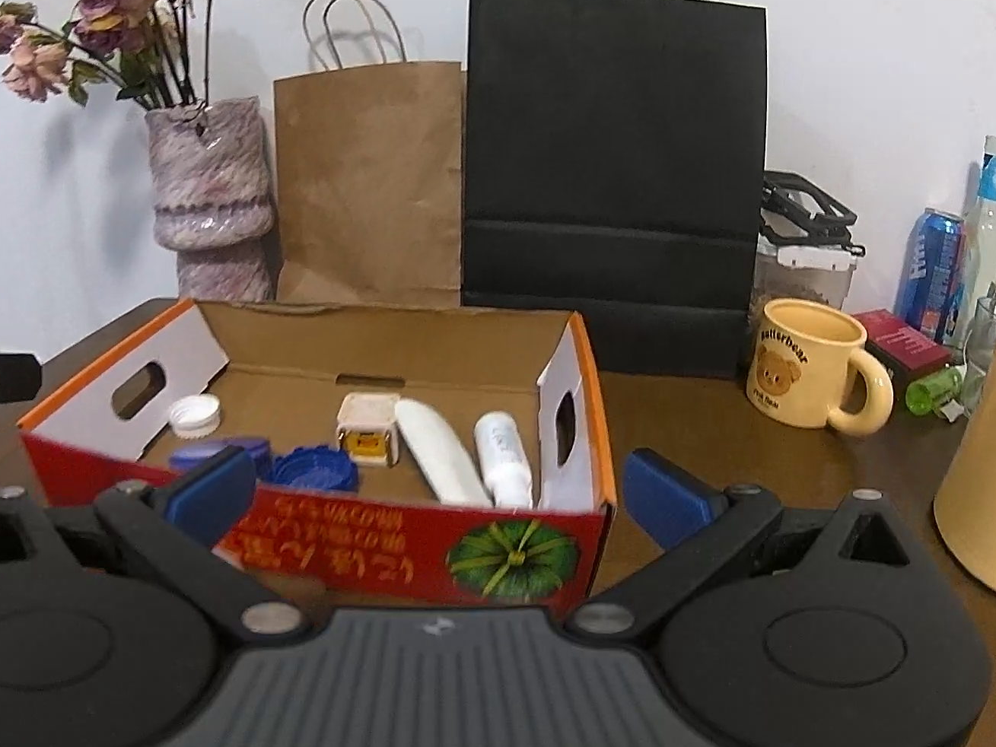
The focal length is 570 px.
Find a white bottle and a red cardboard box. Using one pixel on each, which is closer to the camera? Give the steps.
White bottle: at (500, 451), depth ~ 33.2 cm
Red cardboard box: at (280, 368), depth ~ 48.5 cm
Compare the depths: 33.2 < 48.5
Answer: white bottle
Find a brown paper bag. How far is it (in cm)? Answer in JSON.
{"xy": [369, 138], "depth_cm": 52.2}
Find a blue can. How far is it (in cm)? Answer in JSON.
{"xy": [923, 286], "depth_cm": 45.7}
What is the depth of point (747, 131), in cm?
39.5
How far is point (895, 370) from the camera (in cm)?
40.9
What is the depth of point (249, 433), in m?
0.401
